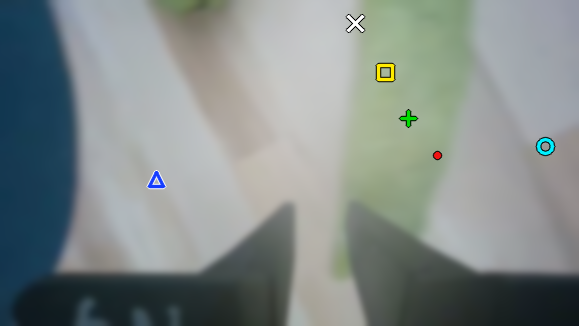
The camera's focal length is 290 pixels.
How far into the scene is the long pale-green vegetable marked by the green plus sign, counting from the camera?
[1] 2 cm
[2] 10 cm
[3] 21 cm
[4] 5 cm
2
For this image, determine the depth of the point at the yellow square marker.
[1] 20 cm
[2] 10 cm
2
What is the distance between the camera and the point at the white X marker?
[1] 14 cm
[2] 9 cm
1
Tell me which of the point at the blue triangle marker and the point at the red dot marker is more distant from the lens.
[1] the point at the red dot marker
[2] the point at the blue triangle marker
2
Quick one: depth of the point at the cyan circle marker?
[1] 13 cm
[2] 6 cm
1
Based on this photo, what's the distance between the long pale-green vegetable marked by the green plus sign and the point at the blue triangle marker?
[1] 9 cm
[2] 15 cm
2
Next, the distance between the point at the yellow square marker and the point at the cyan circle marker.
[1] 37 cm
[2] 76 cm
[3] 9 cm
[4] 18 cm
3
